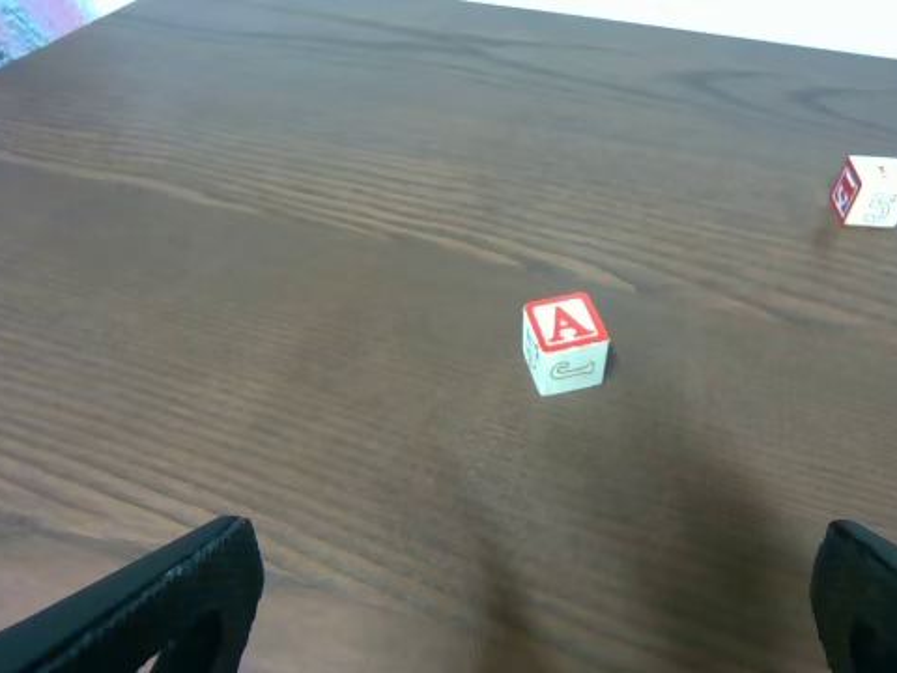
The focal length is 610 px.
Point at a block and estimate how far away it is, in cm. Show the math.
Position in the image: (567, 337)
Edge pixels: (557, 298), (575, 389)
Size in the image = √((575 − 557)² + (389 − 298)²) = 93 px
Physical size ≈ 4.1 cm
Depth = focal length × physical size / size in the image = 610 × 4.1 / 93 = 26.9 cm
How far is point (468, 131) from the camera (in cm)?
41.4
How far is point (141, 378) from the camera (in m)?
0.268
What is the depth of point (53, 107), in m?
0.425
